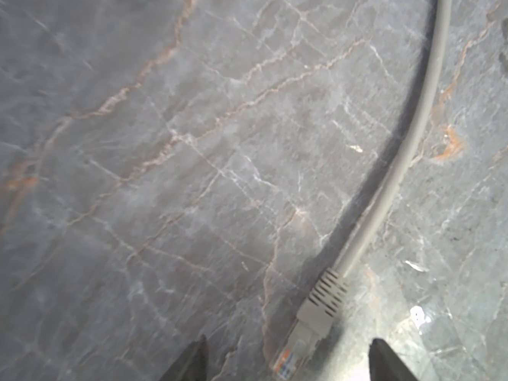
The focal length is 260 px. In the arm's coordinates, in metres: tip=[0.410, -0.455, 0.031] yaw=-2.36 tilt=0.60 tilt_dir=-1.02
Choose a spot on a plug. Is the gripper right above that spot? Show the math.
Plug: at (307, 322)
Spot straight below the gripper: (276, 347)
Gap right in the picture ≈ 0.011 m
Gap up in the picture ≈ 0.012 m
Picture right, in the arm's axes = (cos(yaw), sin(yaw)) = (cos(-2.36), sin(-2.36)) = (-0.710, -0.704)
Picture up, in the arm's axes = (-sin(yaw), cos(yaw)) = (0.704, -0.710)
Move = gap right × picture right + gap up × picture up = 0.011 × (-0.710, -0.704) + 0.012 × (0.704, -0.710) = (0.001, -0.016) m
Target = tip + move = (0.410, -0.455) + (0.001, -0.016) = (0.411, -0.471) m
Distance to move = √(0.001² + (-0.016)²) = 0.016 m
Lined up (within 0.02 m)? 0.016 < 0.02, so yes
